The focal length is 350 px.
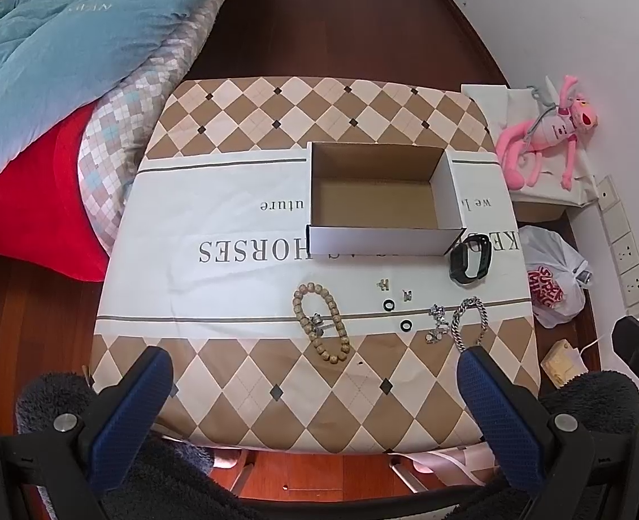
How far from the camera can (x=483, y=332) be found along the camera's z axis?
39.3cm

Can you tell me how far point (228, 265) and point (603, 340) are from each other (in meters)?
0.990

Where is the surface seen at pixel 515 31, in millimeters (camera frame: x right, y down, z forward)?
(788, -895, 992)

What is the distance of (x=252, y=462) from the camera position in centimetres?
69.2

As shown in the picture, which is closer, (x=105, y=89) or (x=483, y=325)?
(x=483, y=325)

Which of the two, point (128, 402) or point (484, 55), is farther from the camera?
point (484, 55)

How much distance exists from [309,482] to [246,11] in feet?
6.576

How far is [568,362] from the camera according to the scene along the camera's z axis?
0.712 m

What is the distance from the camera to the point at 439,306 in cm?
40.2

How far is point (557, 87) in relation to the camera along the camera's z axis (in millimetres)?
841

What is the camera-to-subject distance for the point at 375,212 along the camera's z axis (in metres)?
0.455

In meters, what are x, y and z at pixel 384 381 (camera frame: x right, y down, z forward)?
(0.073, 0.137, 0.371)

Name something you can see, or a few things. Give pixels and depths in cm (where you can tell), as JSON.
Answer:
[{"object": "wooden bead bracelet", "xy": [323, 323]}, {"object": "red blanket", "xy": [0, 214]}, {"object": "black wristband", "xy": [470, 259], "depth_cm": 43.3}, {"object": "blue quilt", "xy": [73, 27], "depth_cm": 39.7}, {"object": "diamond-patterned cloth", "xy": [254, 389], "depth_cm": 36.3}, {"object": "open empty cardboard box", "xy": [381, 202], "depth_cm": 46.1}]

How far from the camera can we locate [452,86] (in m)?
1.242

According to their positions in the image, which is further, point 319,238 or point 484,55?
point 484,55

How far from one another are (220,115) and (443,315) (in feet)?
1.499

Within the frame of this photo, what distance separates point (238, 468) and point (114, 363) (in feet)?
1.588

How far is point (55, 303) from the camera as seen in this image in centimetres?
82.8
